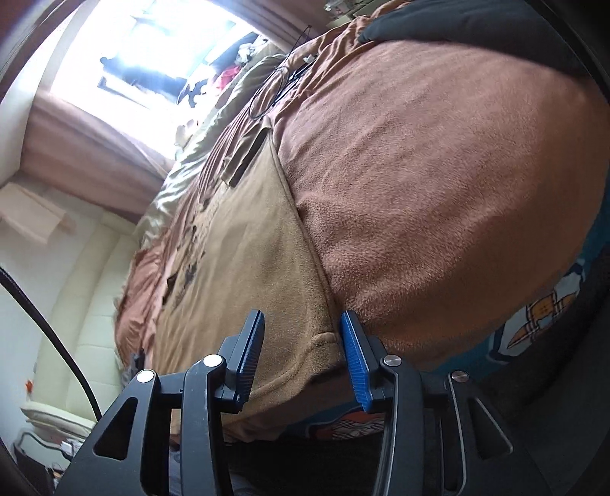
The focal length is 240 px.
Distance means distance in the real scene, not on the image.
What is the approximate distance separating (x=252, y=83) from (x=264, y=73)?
78 millimetres

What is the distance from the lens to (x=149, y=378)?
2.58 inches

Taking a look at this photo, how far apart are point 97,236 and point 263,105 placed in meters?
1.58

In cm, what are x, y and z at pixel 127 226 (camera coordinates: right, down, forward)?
(-140.1, -26.0, 154.8)

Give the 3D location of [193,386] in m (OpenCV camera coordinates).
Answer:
(-0.035, 0.041, 0.064)

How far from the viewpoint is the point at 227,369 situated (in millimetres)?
78

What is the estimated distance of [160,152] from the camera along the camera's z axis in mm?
1244

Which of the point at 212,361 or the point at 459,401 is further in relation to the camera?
the point at 212,361

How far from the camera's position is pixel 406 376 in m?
0.07

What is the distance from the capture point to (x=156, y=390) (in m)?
0.06

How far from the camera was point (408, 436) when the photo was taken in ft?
0.15

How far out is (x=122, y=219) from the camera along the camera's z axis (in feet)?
4.96

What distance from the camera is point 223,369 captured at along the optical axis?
0.252ft

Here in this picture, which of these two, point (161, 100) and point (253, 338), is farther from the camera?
point (161, 100)

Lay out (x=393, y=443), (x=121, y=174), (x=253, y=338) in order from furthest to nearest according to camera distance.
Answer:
1. (x=121, y=174)
2. (x=253, y=338)
3. (x=393, y=443)

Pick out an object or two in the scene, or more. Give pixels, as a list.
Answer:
- black garment (476, 19)
- blanket (438, 171)

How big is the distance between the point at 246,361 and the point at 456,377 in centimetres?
7.9
